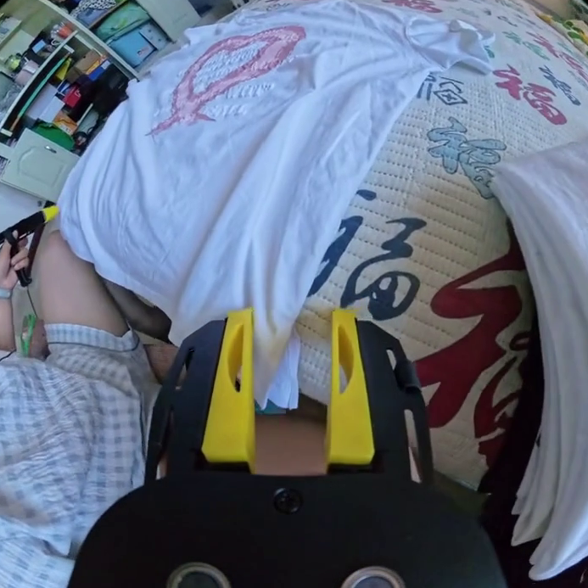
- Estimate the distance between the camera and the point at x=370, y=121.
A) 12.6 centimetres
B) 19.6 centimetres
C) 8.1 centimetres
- B
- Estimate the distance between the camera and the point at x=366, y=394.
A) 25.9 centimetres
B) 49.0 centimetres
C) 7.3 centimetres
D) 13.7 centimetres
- C
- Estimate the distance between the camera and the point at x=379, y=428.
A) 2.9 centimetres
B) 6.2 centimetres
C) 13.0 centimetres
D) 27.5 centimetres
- B
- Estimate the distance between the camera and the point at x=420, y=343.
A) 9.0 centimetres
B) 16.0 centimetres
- B
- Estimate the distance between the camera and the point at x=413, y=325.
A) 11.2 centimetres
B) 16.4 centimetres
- B
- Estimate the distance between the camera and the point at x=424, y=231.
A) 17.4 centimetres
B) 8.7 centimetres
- A
